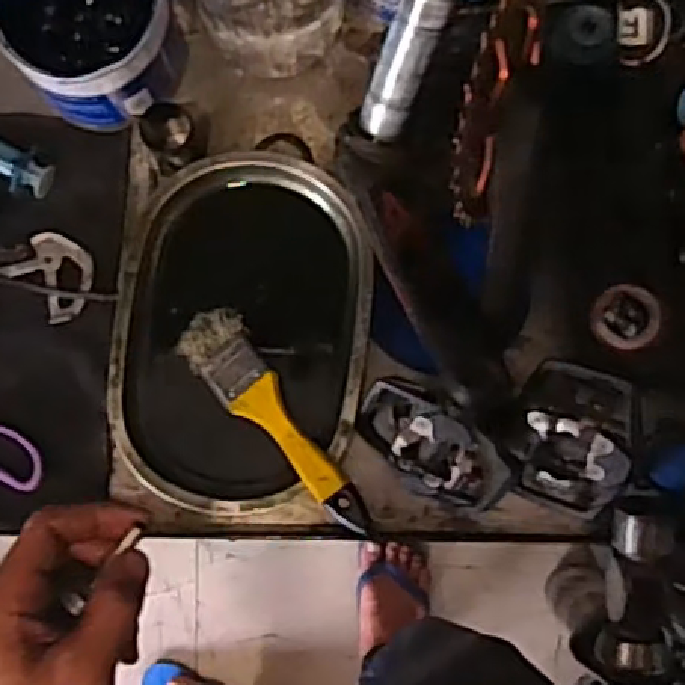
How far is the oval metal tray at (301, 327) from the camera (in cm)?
57.0
